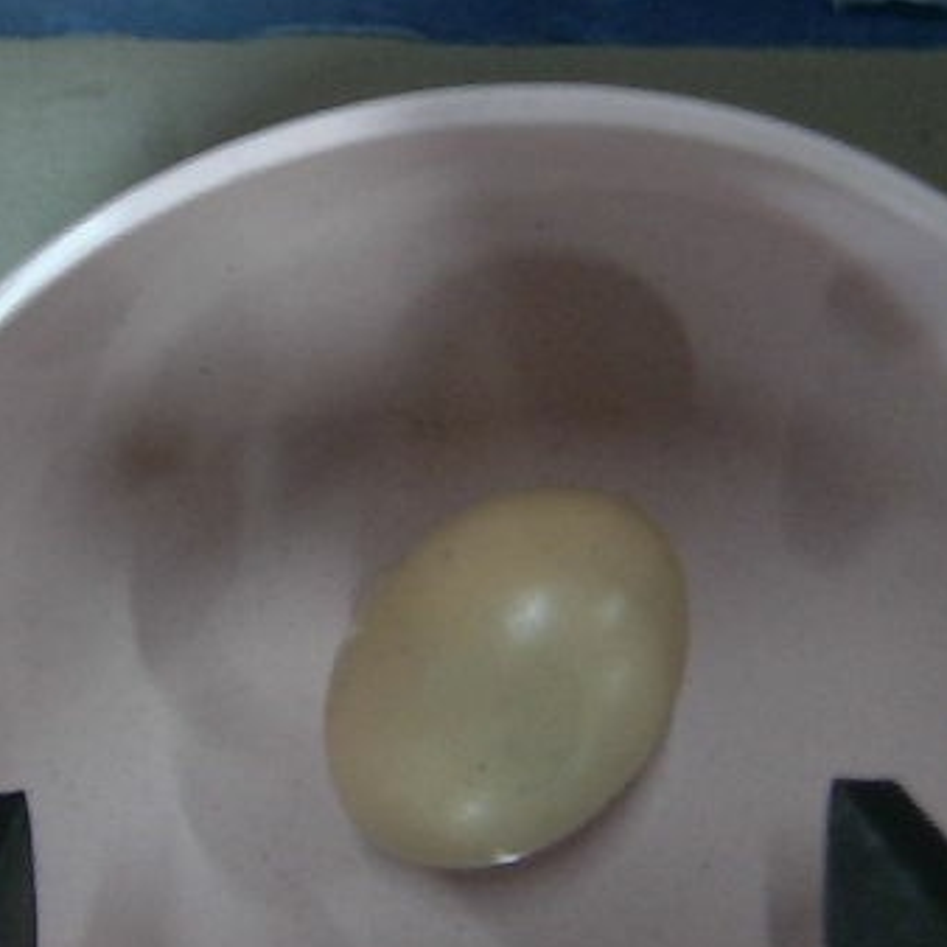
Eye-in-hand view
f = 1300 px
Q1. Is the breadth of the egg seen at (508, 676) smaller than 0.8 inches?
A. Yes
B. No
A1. B. No

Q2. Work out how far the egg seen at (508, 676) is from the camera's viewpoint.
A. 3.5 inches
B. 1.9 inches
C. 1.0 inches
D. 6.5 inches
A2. D. 6.5 inches

